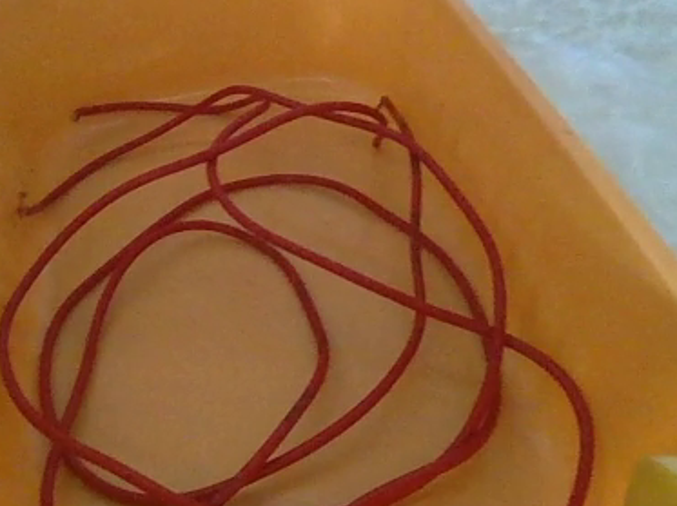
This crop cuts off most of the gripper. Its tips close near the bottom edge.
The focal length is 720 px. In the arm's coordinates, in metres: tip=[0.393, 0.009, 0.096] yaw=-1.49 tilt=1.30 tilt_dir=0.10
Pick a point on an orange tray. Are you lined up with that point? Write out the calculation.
Orange tray: pixel (561, 200)
Spot straight below the gripper: below the picture
Offset right in the picture ≈ 0.072 m
Offset up in the picture ≈ 0.093 m
Picture right, in the arm's axes = (cos(yaw), sin(yaw)) = (cos(-1.49), sin(-1.49)) = (0.081, -0.997)
Picture up, in the arm's axes = (-sin(yaw), cos(yaw)) = (0.997, 0.081)
Move = offset right * picture right + offset up * picture up = 0.072 * (0.081, -0.997) + 0.093 * (0.997, 0.081) = (0.099, -0.064) m
Goal = tip + move = (0.393, 0.009) + (0.099, -0.064) = (0.492, -0.055) m
Length of the move = sqrt(0.099^2 + (-0.064)^2) = 0.118 m
Lined up (within 0.02 m)? 0.118 >= 0.02, so no
